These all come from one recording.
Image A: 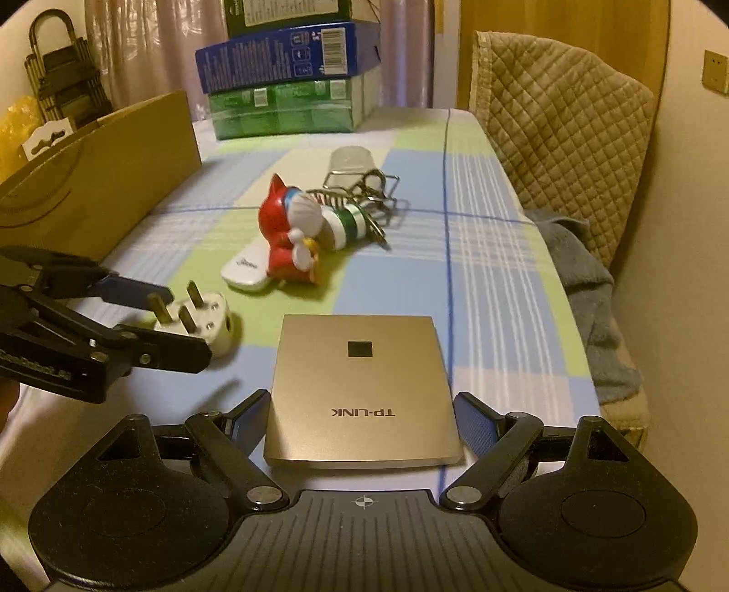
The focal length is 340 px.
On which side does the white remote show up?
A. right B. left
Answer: B
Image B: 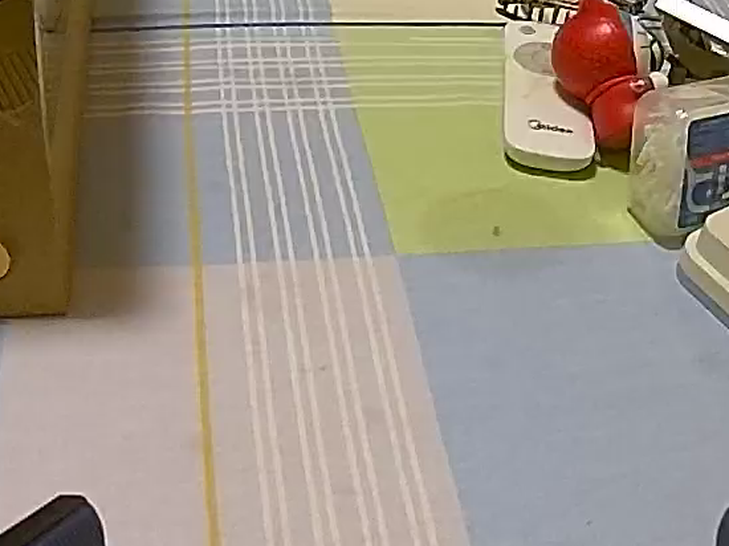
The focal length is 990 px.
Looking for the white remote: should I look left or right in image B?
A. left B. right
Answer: B
